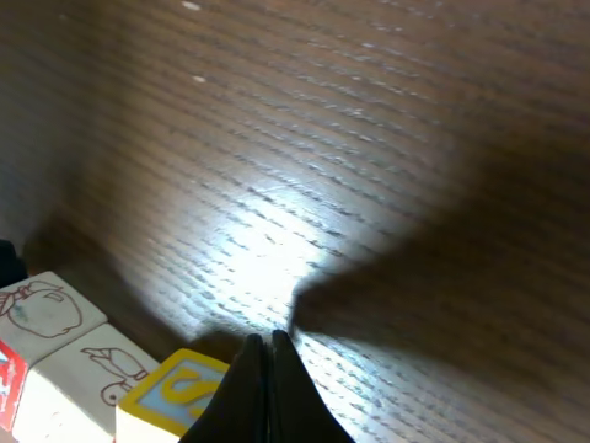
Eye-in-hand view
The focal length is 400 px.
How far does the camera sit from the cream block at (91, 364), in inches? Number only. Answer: 4.3
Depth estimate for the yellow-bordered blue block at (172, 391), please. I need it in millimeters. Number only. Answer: 97
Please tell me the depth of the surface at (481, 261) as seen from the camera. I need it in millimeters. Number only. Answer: 88
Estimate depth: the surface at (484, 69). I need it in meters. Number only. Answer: 0.081
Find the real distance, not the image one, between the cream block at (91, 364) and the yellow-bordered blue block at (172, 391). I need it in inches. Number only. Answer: 1.2
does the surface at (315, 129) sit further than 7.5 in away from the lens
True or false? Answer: False.
